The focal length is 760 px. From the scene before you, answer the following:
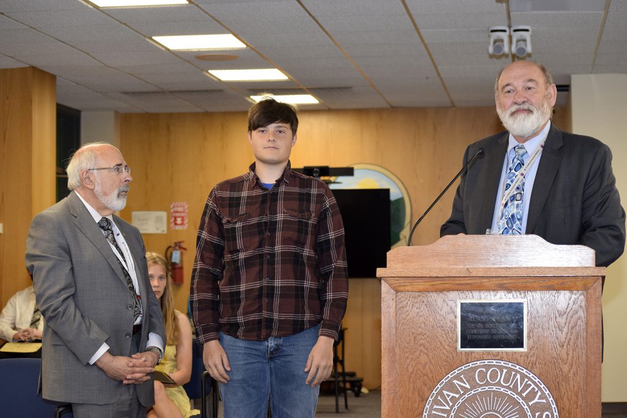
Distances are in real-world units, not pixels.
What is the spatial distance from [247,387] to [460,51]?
13.2ft

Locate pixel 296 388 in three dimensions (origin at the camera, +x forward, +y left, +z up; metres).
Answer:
(2.45, 0.06, -0.58)

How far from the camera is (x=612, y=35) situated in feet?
17.6

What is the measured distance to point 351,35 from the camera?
534 cm

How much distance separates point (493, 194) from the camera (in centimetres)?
224

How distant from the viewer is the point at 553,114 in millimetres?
8078

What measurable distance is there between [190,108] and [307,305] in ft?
20.4

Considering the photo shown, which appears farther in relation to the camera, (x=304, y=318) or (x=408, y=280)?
(x=304, y=318)

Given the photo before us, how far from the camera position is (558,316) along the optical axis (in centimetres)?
170

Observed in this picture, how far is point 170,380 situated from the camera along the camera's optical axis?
11.8ft

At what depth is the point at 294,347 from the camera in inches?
96.8

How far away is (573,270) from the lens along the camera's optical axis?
167 cm

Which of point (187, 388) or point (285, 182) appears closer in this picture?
point (285, 182)

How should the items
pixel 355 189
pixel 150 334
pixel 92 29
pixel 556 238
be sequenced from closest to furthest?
pixel 556 238 → pixel 150 334 → pixel 92 29 → pixel 355 189

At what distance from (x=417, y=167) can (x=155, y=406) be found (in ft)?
16.9

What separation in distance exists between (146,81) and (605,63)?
13.1 feet

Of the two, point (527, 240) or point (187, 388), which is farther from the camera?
point (187, 388)

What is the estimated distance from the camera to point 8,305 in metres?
5.92

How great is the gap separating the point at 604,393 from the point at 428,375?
567 cm

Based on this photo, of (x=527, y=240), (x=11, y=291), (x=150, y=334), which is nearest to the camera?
(x=527, y=240)

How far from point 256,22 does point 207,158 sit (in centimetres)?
380

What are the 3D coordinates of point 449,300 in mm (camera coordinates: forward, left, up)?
(1732, -309, -208)

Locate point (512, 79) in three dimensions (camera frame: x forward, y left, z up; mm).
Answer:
(2254, -591, 385)
